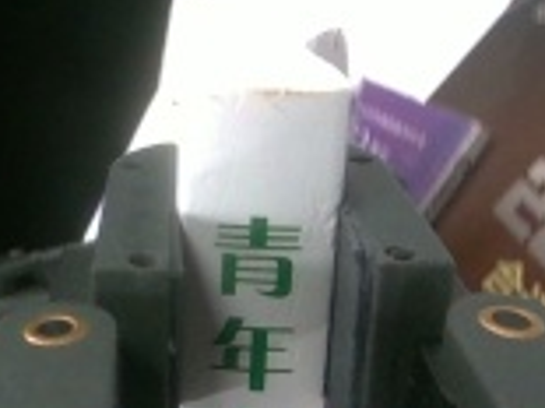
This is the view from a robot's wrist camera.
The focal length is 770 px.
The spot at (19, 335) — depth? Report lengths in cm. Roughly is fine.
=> 7 centimeters
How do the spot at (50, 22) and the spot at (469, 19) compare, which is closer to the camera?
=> the spot at (469, 19)
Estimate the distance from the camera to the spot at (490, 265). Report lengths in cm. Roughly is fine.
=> 26 centimeters
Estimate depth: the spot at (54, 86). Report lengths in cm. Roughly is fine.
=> 130 centimeters
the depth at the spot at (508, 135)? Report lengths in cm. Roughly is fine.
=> 27 centimeters
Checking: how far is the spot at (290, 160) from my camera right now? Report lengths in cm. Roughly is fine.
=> 8 centimeters
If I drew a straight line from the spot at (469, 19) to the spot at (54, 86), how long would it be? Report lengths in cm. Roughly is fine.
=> 109 centimeters
